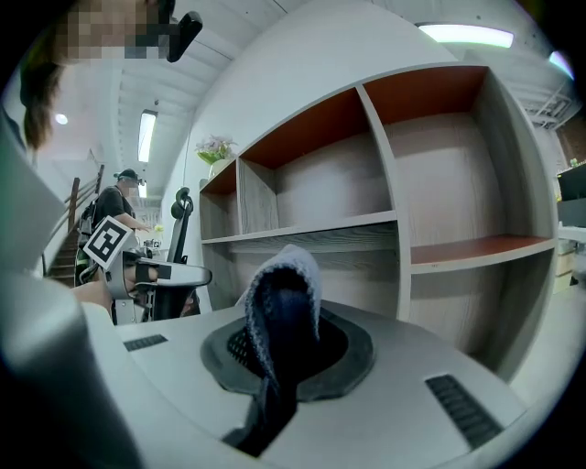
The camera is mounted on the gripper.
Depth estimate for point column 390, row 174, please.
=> 140 mm
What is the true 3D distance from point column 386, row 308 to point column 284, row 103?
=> 675 mm
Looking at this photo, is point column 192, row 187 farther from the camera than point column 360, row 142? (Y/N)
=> Y
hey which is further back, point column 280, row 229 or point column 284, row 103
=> Point column 284, row 103
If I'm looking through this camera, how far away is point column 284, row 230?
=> 237 mm
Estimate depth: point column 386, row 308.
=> 246 mm
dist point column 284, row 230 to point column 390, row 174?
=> 178 mm
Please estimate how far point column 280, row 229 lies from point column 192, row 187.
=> 1100 mm
